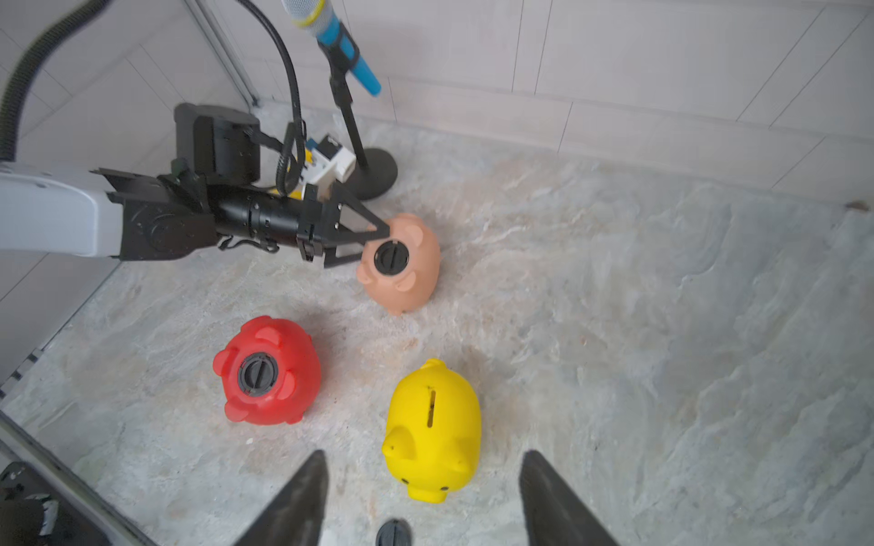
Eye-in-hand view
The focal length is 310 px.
How far forward of the tool tip is the glossy yellow plastic piggy bank @ 435,422, along the tool axis?

5.5 inches.

what sideways move puts the gripper in line with the glossy yellow plastic piggy bank @ 435,422?

Right: 0.4 inches.

